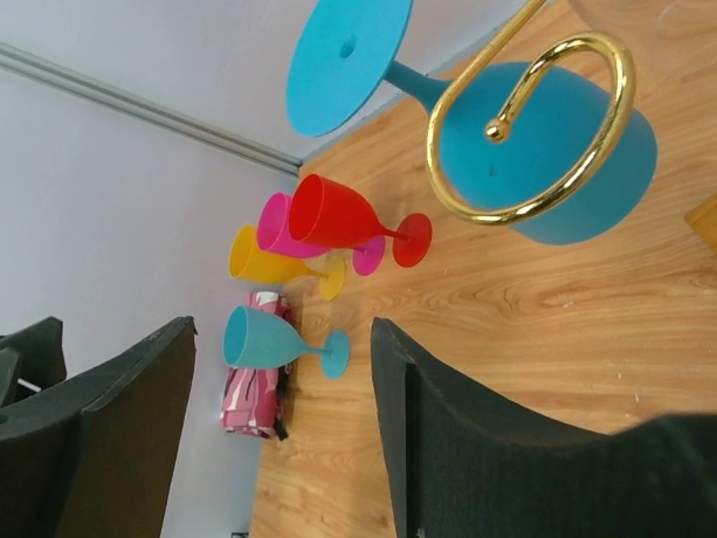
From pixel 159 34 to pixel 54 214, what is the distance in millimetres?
340

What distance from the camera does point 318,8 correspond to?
0.215m

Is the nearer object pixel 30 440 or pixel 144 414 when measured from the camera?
pixel 30 440

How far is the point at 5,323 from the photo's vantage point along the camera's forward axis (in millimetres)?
718

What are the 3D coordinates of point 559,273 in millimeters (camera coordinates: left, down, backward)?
(-187, 4, -497)

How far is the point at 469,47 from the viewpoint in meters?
0.697

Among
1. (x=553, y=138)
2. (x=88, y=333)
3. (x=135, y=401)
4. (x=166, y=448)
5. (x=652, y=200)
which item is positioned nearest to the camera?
(x=135, y=401)

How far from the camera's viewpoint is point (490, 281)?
561mm

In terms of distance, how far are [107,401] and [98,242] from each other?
845mm

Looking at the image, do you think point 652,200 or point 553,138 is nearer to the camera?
point 553,138

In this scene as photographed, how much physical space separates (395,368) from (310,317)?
751 millimetres

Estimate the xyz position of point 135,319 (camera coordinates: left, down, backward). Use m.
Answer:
(0.389, 0.089, -0.838)

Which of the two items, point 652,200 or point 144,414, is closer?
point 144,414

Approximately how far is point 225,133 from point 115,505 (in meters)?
0.968

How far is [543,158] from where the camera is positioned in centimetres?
23.7

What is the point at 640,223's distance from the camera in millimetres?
447

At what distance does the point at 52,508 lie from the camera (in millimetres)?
60

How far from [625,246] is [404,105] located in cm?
42.6

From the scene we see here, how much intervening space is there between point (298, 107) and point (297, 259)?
1.804ft

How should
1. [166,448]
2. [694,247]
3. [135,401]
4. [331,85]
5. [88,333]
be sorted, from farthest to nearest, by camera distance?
[88,333] → [694,247] → [331,85] → [166,448] → [135,401]

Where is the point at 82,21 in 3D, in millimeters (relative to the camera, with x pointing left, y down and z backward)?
(410, -368, -696)

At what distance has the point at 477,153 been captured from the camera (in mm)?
242

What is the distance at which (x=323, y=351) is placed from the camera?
76.4 centimetres
